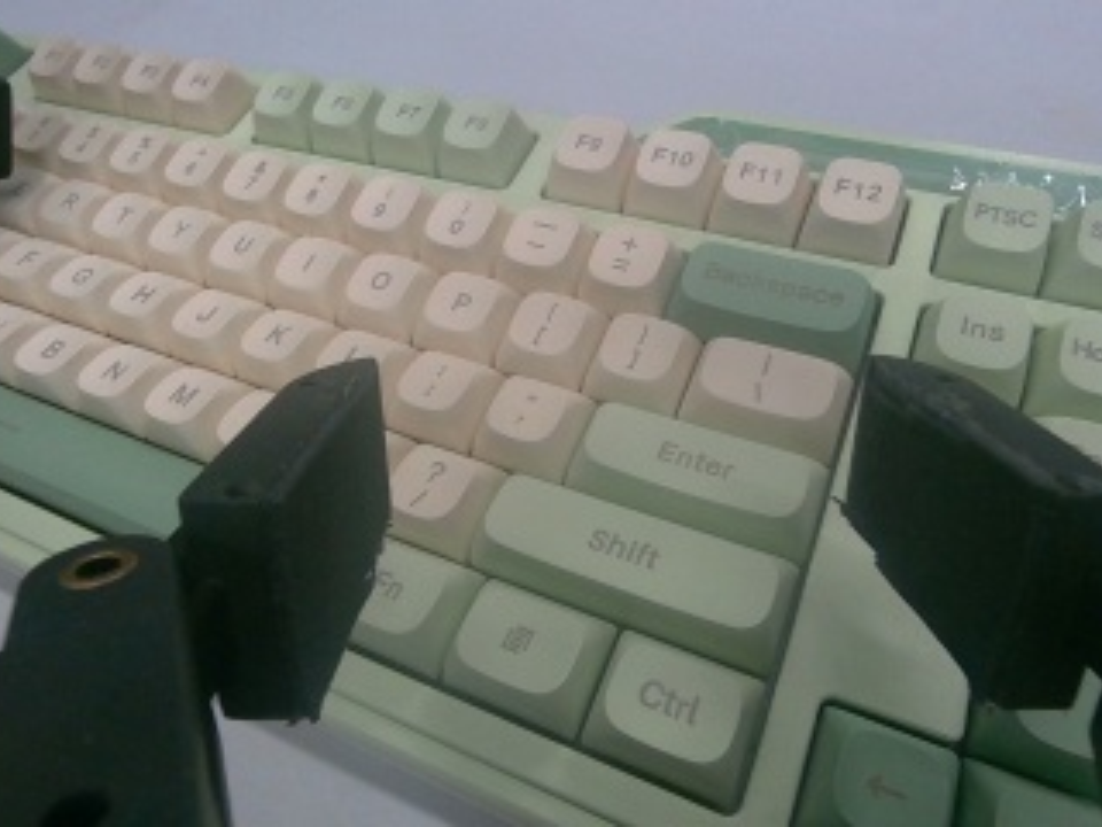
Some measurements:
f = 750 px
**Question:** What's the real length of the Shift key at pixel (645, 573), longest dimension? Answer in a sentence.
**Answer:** The physical length of the Shift key at pixel (645, 573) comes to roughly 4.9 centimetres.

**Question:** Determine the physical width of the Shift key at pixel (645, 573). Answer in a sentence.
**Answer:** The true width of the Shift key at pixel (645, 573) is 1.7 centimetres.

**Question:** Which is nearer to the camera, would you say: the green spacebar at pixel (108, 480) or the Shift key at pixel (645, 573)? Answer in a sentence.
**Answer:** Between the green spacebar at pixel (108, 480) and the Shift key at pixel (645, 573), the one closer to the camera is the Shift key.

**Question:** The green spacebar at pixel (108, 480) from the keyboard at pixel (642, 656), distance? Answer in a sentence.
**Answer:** The green spacebar at pixel (108, 480) and the keyboard at pixel (642, 656) sit about 10.3 centimetres from each other.

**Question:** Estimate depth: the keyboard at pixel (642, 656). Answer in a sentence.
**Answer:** The camera is separated from the keyboard at pixel (642, 656) by 10.8 centimetres.

